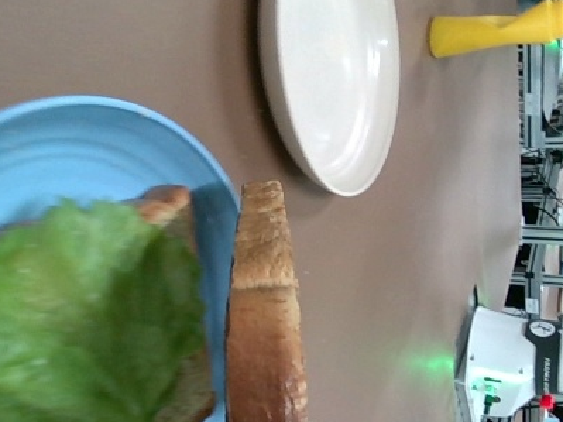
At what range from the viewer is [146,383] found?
20.1 cm

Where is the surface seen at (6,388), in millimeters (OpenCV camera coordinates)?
(-85, 55, 168)

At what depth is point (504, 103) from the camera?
3.819ft

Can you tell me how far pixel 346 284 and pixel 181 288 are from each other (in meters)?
0.259

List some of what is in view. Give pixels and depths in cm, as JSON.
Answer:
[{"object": "plate", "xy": [34, 157], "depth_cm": 20.9}, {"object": "lettuce", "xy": [62, 357], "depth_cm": 18.1}, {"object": "gripped slice", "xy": [268, 328], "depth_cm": 12.5}]

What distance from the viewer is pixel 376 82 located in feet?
1.527

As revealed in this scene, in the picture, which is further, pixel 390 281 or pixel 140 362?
pixel 390 281

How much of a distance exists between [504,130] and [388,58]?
0.815m

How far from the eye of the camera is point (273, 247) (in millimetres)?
152

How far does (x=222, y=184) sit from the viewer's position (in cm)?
27.9

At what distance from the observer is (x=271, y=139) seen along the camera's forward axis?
356mm

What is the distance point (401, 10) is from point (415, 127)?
0.411 feet

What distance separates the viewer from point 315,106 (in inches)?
15.49

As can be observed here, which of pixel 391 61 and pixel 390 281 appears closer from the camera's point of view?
pixel 391 61

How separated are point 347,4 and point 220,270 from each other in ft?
0.826

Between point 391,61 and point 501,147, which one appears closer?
point 391,61

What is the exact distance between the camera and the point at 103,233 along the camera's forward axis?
8.13 inches

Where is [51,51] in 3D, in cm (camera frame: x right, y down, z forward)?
(-9.0, -6.2, 22.1)
